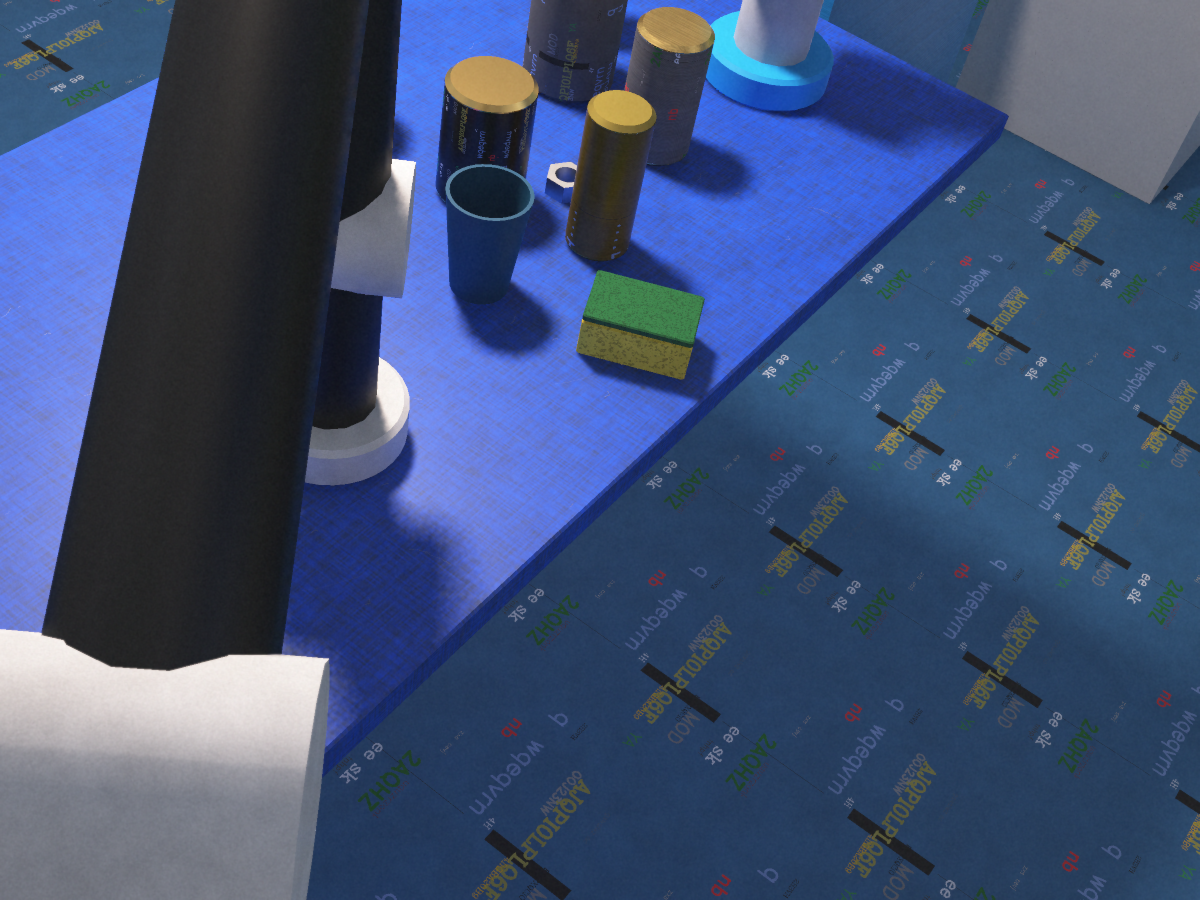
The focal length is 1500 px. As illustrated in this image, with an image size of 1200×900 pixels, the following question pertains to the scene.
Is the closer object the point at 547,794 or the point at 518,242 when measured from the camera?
the point at 518,242

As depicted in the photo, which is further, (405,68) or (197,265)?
(405,68)

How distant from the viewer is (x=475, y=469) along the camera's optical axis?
104.7cm

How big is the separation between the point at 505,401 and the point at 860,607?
120.1 cm

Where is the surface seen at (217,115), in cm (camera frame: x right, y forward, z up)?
(-11.6, 45.2, 10.1)

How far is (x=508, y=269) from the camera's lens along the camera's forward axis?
1142 millimetres

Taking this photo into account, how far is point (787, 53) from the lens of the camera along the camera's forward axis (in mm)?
1379

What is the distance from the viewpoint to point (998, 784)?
2.010m

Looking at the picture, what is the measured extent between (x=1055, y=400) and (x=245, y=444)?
7.568ft

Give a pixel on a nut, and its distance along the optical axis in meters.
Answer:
(561, 181), 1.252 meters

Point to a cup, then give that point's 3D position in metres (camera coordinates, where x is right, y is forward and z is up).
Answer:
(483, 238), at (-0.086, 1.102, 0.156)

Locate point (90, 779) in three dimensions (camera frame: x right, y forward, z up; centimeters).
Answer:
(-12.0, 35.1, -7.7)

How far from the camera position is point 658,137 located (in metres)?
1.287

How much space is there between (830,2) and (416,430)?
139.1 centimetres

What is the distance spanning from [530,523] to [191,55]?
0.587 metres

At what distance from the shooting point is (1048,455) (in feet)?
8.045

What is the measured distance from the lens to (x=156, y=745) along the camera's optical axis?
0.357m

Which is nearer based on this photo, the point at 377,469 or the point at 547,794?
the point at 377,469

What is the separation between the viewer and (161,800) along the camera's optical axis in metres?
0.352
